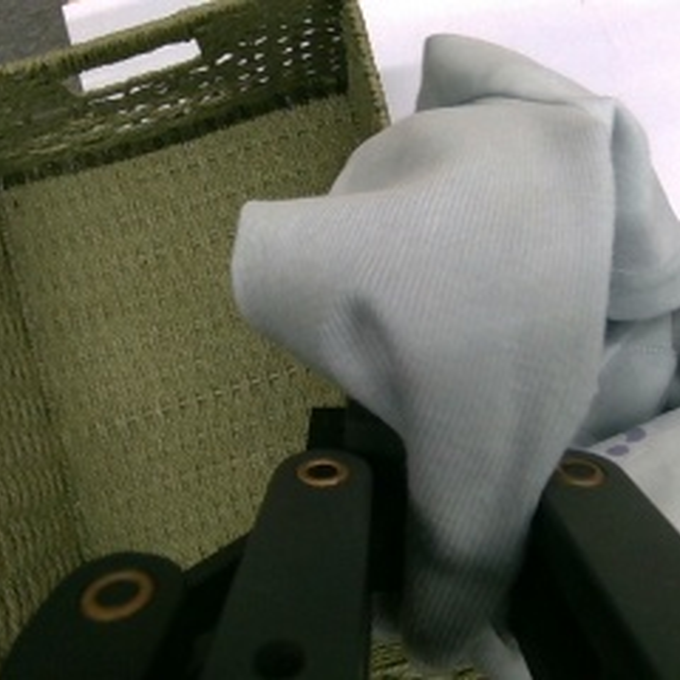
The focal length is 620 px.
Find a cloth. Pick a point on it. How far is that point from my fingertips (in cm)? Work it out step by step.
Where the fingertips would meet: at (404, 381), depth: about 11.4 cm
Cloth: at (440, 279), depth: about 7.4 cm
Forward = object depth - fingertip depth = 7.4 - 11.4 = -4.0 cm
Right of the fingertips: about 0.1 cm
Down from the fingertips: about -1.5 cm
Distance = sqrt(forward^2 + right^2 + down^2) = sqrt((-4.0)^2 + 0.1^2 + (-1.5)^2) = 4.3 cm
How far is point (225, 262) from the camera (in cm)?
41.2
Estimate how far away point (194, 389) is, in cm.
40.9
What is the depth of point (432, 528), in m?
0.076
